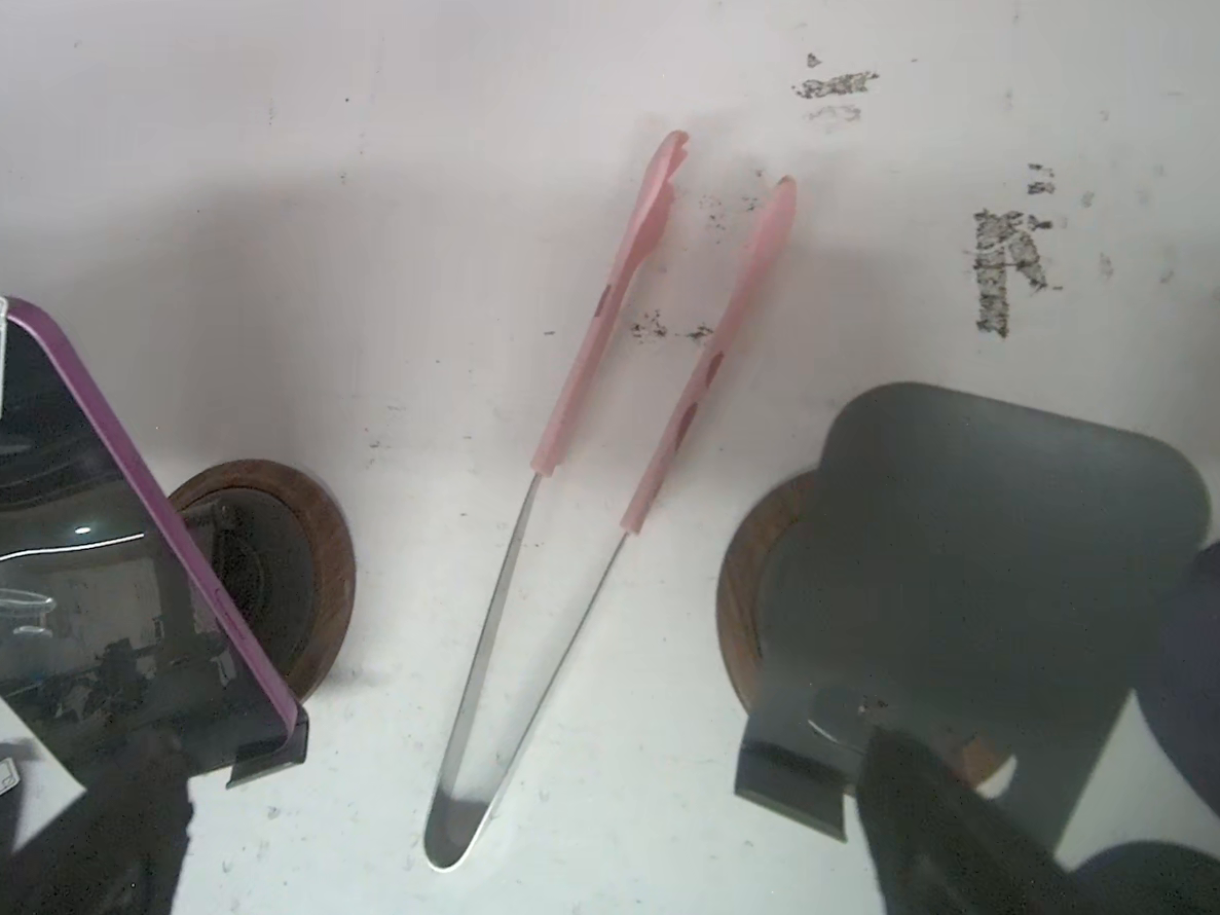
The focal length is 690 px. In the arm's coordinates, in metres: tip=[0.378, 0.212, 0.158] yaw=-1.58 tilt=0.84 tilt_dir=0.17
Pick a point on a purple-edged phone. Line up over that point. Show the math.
Purple-edged phone: at (24, 513)
Where the gripper would land: (609, 698)
Offset right in the picture ≈ -0.133 m
Offset up in the picture ≈ 0.045 m
Picture right, in the arm's axes = (cos(yaw), sin(yaw)) = (cos(-1.58), sin(-1.58)) = (-0.009, -1.000)
Picture up, in the arm's axes = (-sin(yaw), cos(yaw)) = (1.000, -0.009)
Move = offset right · picture right + offset up · picture up = -0.133 · (-0.009, -1.000) + 0.045 · (1.000, -0.009) = (0.046, 0.133) m
Goal = tip + move = (0.378, 0.212) + (0.046, 0.133) = (0.424, 0.345) m
Distance to move = √(0.046² + 0.133²) = 0.141 m
Lined up before the move (within 0.02 m)? 0.141 ≥ 0.02, so no
